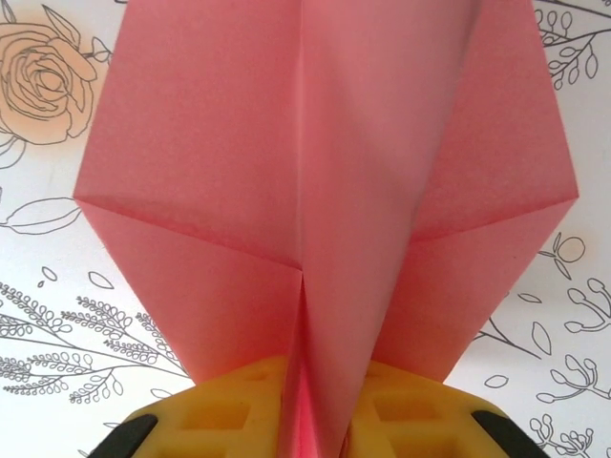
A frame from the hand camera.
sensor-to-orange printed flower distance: 8.3 cm.
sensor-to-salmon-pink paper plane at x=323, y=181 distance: 7.4 cm.
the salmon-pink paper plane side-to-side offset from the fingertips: 0.2 cm to the right.
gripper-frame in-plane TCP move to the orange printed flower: 6.0 cm to the left, then 6.8 cm up.
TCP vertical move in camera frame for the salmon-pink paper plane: Up.
